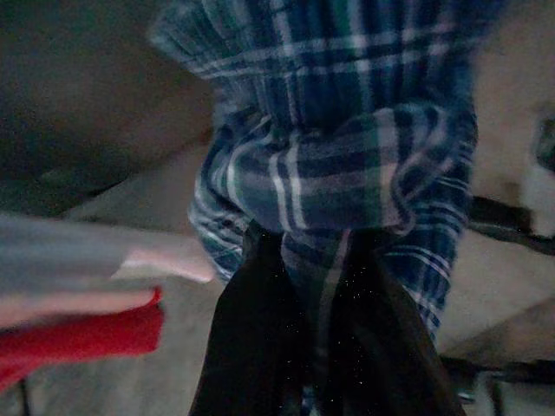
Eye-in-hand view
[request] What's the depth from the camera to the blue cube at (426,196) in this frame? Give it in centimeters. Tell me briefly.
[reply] I can't see the blue cube here.
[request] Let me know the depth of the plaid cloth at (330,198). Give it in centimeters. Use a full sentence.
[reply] The z-distance from the camera to the plaid cloth at (330,198) is 5.9 cm.
